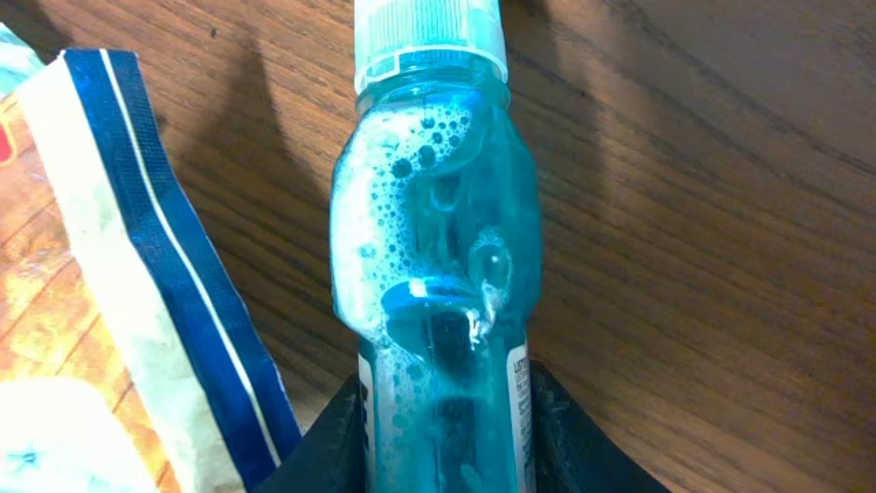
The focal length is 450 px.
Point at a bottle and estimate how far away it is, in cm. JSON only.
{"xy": [435, 221], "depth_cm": 7.6}
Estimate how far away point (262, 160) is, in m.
0.129
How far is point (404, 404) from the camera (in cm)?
7.3
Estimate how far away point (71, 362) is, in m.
0.077
